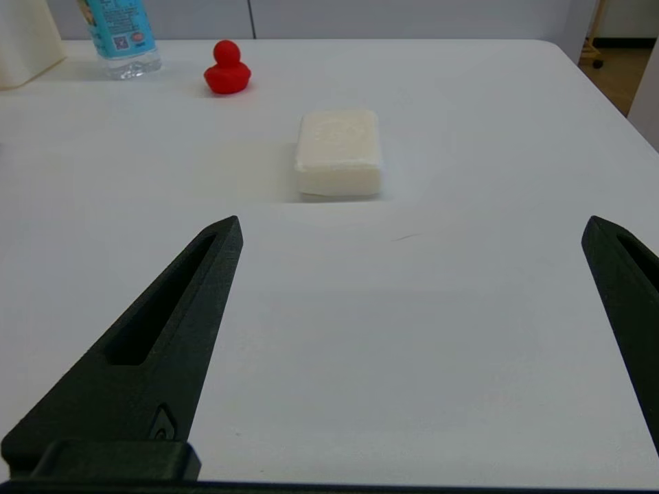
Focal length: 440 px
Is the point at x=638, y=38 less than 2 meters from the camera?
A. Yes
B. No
B
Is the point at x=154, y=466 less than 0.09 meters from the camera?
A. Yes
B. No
A
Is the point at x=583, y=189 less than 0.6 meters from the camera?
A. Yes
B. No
A
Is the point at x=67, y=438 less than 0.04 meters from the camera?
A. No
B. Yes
A
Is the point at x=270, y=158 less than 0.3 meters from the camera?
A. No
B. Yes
A
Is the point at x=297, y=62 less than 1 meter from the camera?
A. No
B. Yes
B
